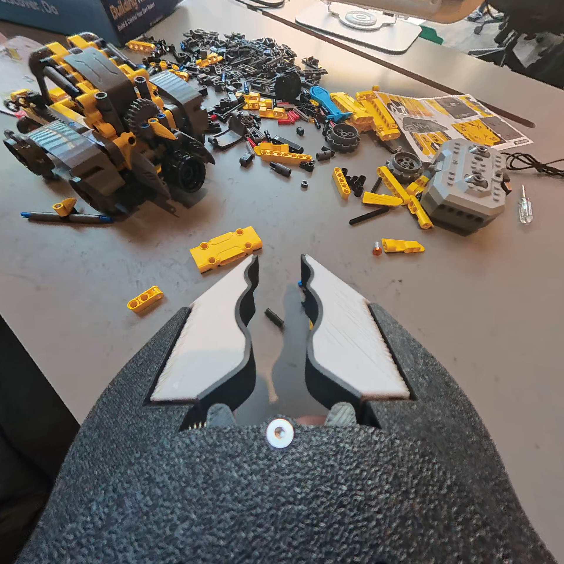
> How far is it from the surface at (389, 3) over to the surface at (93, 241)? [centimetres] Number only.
52.8
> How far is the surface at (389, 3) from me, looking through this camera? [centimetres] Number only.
35.7
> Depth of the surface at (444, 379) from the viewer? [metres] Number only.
0.068
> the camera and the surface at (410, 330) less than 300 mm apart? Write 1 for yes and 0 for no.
1
